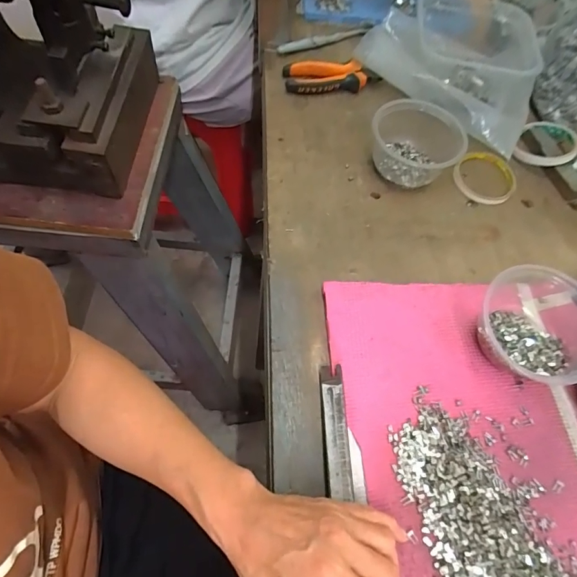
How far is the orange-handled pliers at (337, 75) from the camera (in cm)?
59.3
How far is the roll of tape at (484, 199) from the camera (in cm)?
54.0
